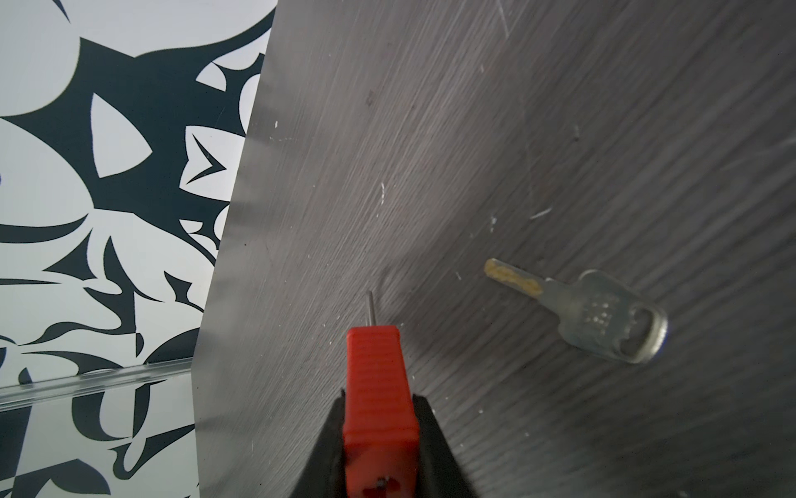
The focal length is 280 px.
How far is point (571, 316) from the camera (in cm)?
9.1
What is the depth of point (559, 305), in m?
0.094
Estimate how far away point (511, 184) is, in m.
0.108
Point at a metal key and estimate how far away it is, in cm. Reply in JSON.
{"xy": [595, 306], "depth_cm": 8.6}
